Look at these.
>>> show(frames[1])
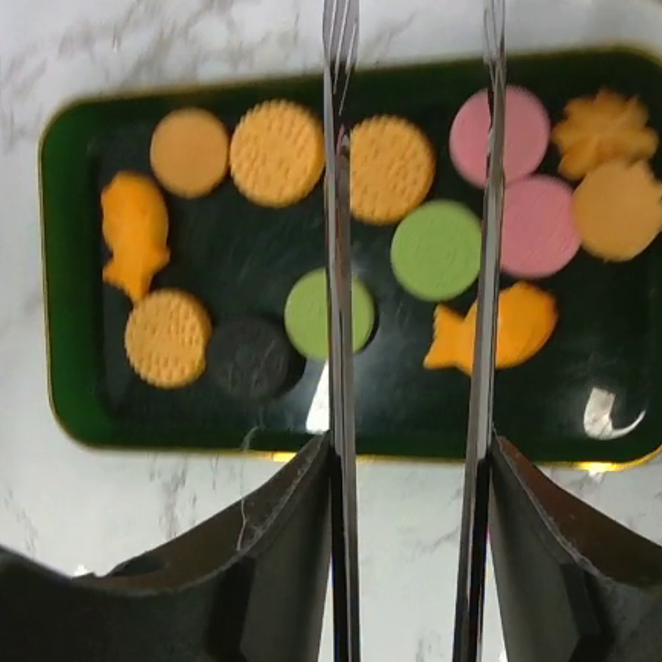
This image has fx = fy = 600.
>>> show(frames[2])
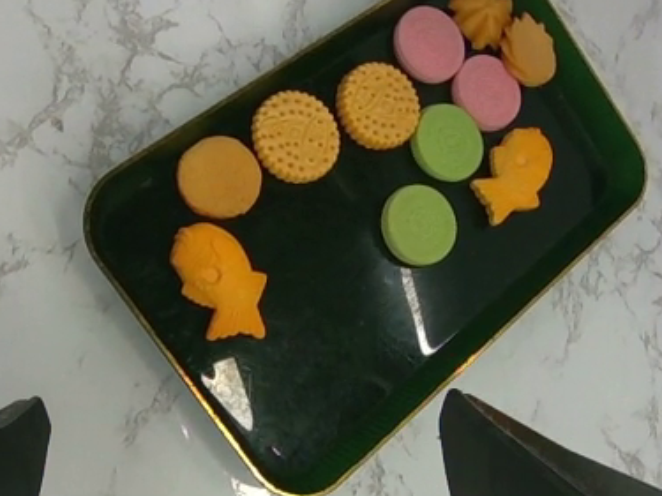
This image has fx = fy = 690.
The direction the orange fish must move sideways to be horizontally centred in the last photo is right.
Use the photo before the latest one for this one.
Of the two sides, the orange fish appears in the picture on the left.
